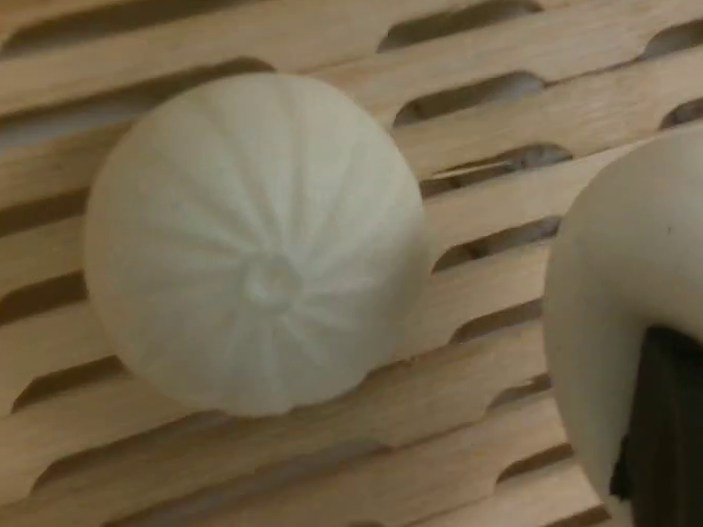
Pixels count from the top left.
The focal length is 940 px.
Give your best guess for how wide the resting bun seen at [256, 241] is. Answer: 50 millimeters
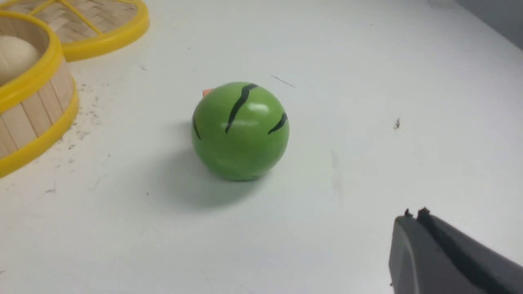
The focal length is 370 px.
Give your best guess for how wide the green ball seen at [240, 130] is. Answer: 72 millimeters
